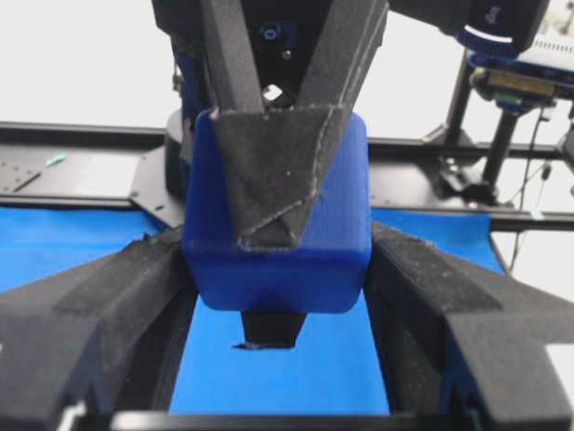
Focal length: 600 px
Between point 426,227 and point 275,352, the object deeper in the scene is point 426,227.
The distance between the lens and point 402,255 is 5 inches.
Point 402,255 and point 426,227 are 22 inches apart.
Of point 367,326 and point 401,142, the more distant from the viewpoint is point 401,142.
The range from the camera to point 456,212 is 27 inches.
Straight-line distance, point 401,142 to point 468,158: 4 inches.
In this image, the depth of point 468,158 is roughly 31 inches.
